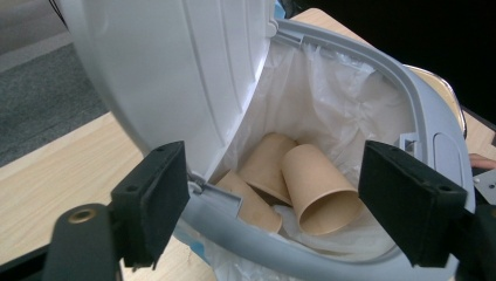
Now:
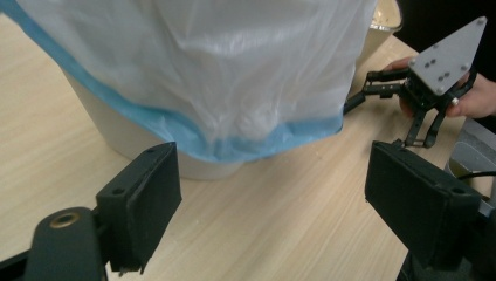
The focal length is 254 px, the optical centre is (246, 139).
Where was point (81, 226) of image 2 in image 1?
on the gripper
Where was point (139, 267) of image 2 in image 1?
on the gripper
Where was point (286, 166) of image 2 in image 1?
hidden
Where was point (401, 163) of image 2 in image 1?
on the gripper
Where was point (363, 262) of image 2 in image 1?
out of view
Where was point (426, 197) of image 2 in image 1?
on the gripper
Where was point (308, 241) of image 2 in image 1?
out of view
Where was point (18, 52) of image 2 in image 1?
[122, 150]
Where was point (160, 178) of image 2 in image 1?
on the gripper
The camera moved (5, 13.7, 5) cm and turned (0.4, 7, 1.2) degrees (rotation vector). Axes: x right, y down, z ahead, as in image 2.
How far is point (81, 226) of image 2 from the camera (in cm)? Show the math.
Match in image 1: it moves with the camera, so can't triangulate
Depth ~ 5.9 cm
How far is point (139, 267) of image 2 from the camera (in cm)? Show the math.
Match in image 1: it moves with the camera, so can't triangulate
Depth ~ 6.8 cm
